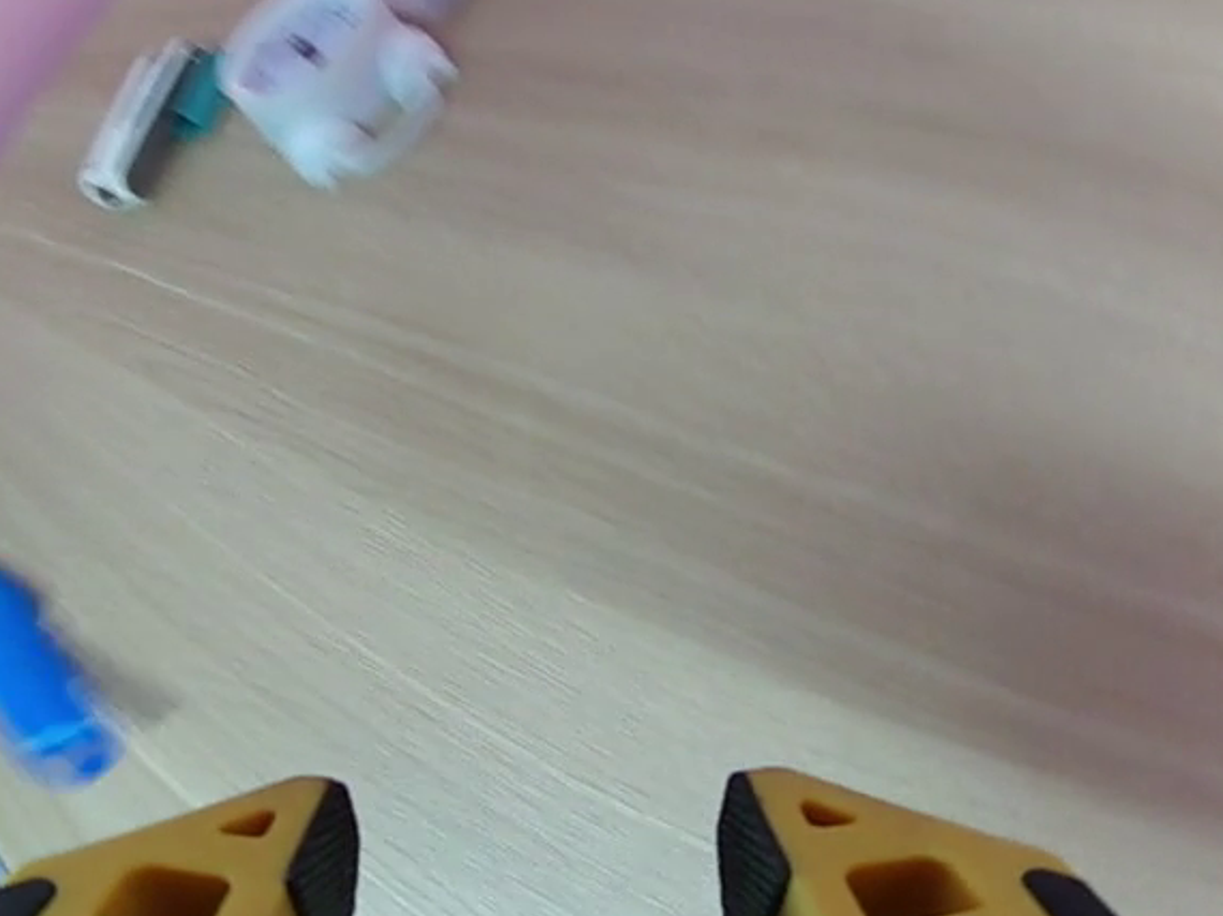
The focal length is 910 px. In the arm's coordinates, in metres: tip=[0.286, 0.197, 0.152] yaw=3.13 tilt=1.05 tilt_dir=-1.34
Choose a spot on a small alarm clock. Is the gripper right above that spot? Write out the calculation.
Small alarm clock: at (337, 82)
Going straight down, the gripper lands at: (759, 818)
Gap right in the image ≈ -0.139 m
Gap up in the image ≈ 0.293 m
Image right, in the arm's axes = (cos(yaw), sin(yaw)) = (cos(3.13), sin(3.13)) = (-1.000, 0.012)
Image up, in the arm's axes = (-sin(yaw), cos(yaw)) = (-0.012, -1.000)
Move = gap right × image right + gap up × image up = -0.139 × (-1.000, 0.012) + 0.293 × (-0.012, -1.000) = (0.135, -0.295) m
Goal = tip + move = (0.286, 0.197) + (0.135, -0.295) = (0.421, -0.098) m
Length of the move = √(0.135² + (-0.295)²) = 0.324 m
Lined up (within 0.02 m)? 0.324 ≥ 0.02, so no
